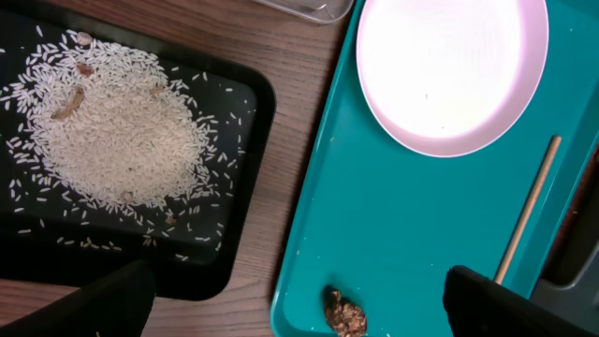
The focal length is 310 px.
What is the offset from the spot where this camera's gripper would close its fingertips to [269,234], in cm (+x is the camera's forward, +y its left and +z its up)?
(19.1, 2.9, -2.8)

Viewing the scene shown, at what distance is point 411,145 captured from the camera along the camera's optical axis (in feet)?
0.91

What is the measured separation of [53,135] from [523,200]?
1.490ft

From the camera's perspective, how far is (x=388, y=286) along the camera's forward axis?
0.32m

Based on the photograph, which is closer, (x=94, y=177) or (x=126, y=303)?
(x=126, y=303)

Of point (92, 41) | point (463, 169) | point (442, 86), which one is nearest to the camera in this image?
point (92, 41)

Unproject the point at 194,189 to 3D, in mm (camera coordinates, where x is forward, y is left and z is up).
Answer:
(258, 90, -17)

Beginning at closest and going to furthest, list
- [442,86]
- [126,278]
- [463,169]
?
1. [126,278]
2. [442,86]
3. [463,169]

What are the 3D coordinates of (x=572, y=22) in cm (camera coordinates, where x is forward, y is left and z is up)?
(30.2, -27.2, 14.6)

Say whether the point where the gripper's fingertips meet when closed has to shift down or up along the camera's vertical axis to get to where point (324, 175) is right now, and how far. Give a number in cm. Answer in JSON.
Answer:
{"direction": "up", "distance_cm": 2.8}

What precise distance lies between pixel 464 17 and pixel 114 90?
1.000ft

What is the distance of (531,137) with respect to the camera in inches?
12.64

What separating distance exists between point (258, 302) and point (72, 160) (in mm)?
205

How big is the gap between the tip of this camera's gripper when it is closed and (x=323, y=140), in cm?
18.5

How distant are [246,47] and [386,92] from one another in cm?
12.7

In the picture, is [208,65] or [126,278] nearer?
[126,278]

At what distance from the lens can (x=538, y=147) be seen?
326 mm

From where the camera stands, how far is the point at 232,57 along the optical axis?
24.6 centimetres

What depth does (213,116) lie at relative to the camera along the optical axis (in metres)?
0.25

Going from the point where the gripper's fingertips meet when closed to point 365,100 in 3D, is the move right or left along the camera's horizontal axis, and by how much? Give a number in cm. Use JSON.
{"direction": "right", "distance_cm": 5.9}

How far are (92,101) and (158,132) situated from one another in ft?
0.17

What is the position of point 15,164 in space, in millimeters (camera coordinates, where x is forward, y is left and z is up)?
(227, 215, 4)

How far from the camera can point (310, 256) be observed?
0.30m

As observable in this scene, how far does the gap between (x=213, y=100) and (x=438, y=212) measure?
24.8 cm

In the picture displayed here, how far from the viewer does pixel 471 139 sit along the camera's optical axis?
0.29m

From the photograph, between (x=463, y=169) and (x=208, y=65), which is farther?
(x=463, y=169)

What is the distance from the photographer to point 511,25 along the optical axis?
0.28 meters
